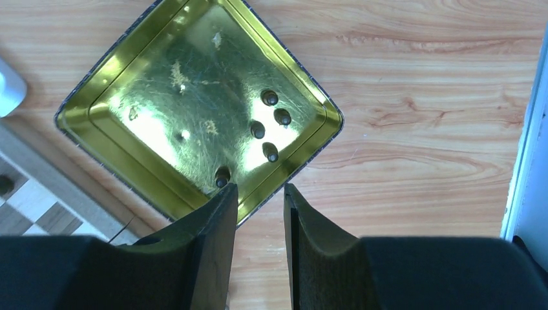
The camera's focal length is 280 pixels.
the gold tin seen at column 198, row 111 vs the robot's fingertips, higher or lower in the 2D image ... Higher
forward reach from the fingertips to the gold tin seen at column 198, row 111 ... 0.122 m
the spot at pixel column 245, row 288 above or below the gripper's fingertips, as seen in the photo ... Below
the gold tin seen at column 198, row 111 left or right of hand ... Left
